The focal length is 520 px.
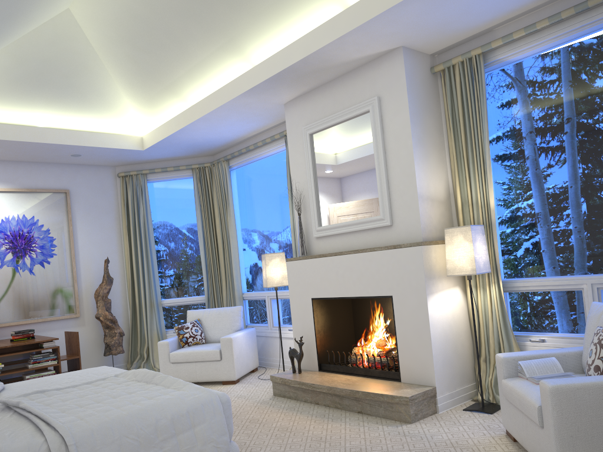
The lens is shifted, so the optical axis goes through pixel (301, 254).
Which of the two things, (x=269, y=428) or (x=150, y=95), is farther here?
(x=150, y=95)

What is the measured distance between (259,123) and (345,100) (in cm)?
133

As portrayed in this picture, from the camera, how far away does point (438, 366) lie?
136 inches

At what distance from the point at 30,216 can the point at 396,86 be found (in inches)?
167

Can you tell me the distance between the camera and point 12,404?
7.40ft

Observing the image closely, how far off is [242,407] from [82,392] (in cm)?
179

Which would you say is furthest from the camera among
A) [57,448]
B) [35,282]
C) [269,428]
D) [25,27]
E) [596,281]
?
[35,282]

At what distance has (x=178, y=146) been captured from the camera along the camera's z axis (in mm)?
5713

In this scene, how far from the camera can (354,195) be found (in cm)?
402

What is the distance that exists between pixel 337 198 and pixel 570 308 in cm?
184

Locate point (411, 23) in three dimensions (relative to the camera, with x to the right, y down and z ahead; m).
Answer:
(0.69, -1.45, 3.28)

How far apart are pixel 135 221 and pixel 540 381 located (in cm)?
516

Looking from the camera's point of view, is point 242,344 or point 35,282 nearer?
point 242,344

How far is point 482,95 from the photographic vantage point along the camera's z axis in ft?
11.6

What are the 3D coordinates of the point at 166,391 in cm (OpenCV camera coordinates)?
(-61, 62, 236)

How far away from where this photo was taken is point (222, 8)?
3.82 m

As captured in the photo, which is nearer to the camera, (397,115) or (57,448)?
(57,448)

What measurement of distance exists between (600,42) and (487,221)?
48.5 inches

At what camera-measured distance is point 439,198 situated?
3.74 metres

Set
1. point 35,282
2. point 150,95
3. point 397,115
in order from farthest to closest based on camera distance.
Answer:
point 35,282 > point 150,95 > point 397,115

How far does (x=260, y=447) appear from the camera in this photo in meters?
3.09

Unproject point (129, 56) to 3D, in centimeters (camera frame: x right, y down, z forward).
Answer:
(-155, -178, 471)

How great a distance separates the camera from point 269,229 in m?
5.66
